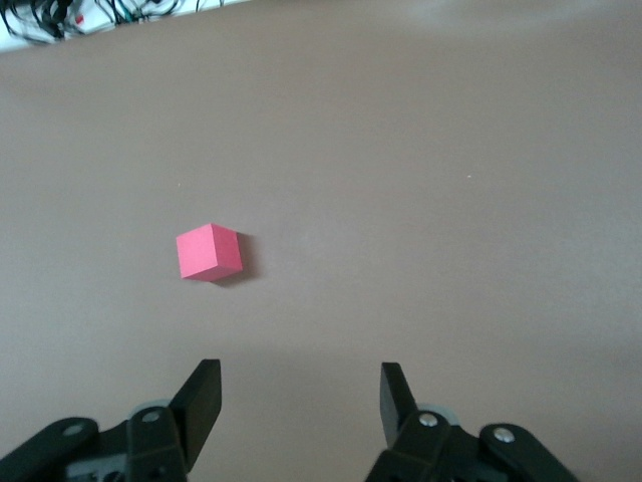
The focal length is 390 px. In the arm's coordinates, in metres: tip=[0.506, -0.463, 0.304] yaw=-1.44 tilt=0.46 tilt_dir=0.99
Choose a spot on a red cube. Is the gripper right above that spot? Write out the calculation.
Red cube: pixel (210, 252)
Going straight down, the gripper lands at: (410, 348)
Gap right in the image ~ -0.238 m
Gap up in the image ~ 0.122 m
Image right, in the arm's axes = (cos(yaw), sin(yaw)) = (cos(-1.44), sin(-1.44)) = (0.130, -0.991)
Image up, in the arm's axes = (-sin(yaw), cos(yaw)) = (0.991, 0.130)
Move = gap right * image right + gap up * image up = -0.238 * (0.130, -0.991) + 0.122 * (0.991, 0.130) = (0.090, 0.252) m
Target = tip + move = (0.506, -0.463) + (0.090, 0.252) = (0.596, -0.211) m
Distance to move = sqrt(0.090**2 + 0.252**2) = 0.268 m
Lined up (within 0.02 m)? 0.268 >= 0.02, so no
